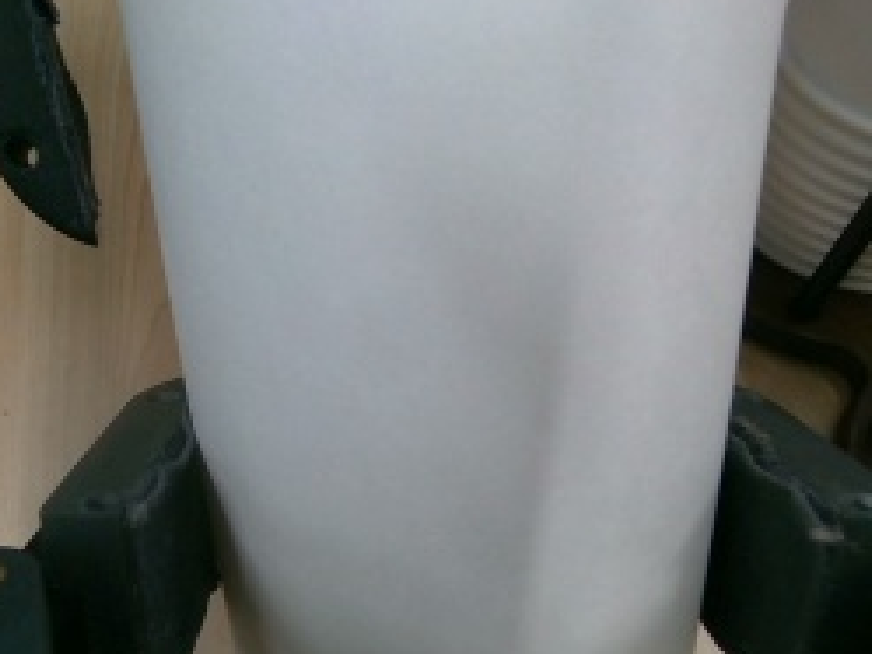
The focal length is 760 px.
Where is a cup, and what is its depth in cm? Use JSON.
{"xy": [464, 372], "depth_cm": 6.2}
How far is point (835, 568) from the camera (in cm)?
6.7
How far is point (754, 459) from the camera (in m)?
0.078
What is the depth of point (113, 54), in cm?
30.3
